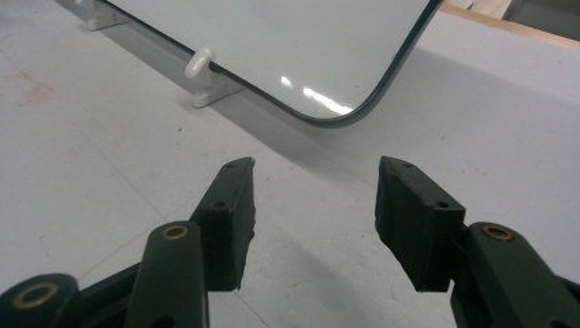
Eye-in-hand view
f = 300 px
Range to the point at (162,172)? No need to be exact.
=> about 17 centimetres
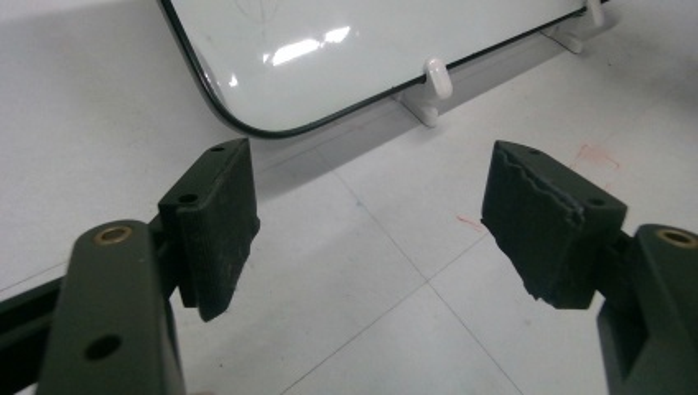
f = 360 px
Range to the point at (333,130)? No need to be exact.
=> about 21 centimetres
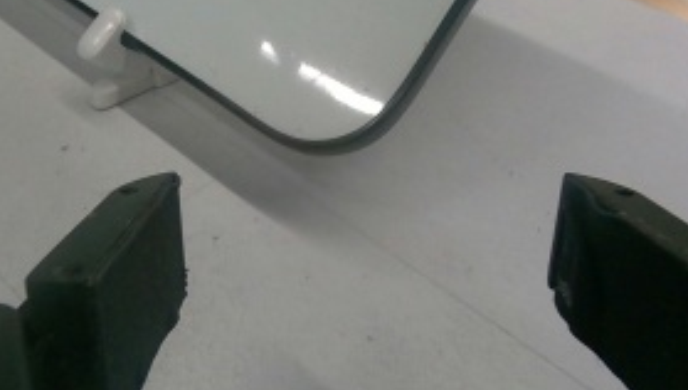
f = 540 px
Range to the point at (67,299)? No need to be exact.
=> about 6 centimetres
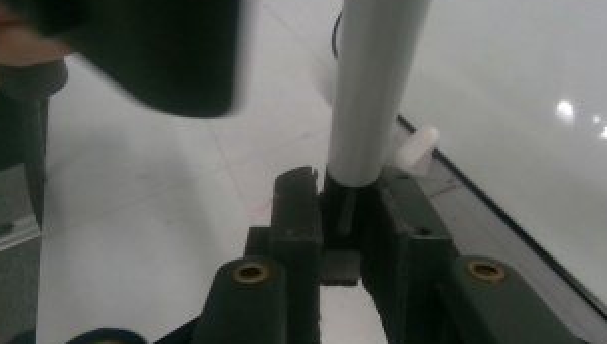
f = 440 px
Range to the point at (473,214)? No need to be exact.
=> about 20 centimetres
